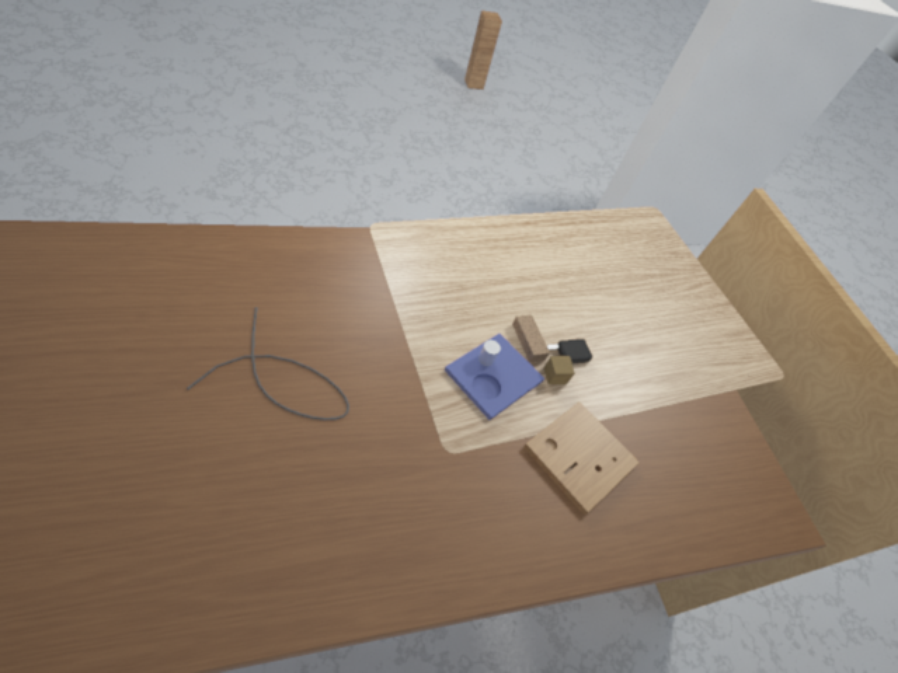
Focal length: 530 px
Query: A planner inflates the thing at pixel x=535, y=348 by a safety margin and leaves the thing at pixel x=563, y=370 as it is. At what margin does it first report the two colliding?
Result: 1 centimeter.
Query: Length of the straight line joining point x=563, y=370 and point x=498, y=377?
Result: 9 centimeters.
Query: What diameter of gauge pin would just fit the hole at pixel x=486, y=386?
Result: 4 centimeters.
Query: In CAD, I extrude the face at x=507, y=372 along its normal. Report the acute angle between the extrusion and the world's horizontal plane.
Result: 90 deg.
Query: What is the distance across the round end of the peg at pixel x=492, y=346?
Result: 2 centimeters.
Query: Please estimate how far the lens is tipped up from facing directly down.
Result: 39 deg.
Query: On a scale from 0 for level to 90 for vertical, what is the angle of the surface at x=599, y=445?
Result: 0 deg.
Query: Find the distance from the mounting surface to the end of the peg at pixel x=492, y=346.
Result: 3 centimeters.
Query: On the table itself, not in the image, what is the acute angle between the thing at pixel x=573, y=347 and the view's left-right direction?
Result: 15 deg.
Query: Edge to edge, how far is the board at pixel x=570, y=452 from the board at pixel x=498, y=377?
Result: 5 centimeters.
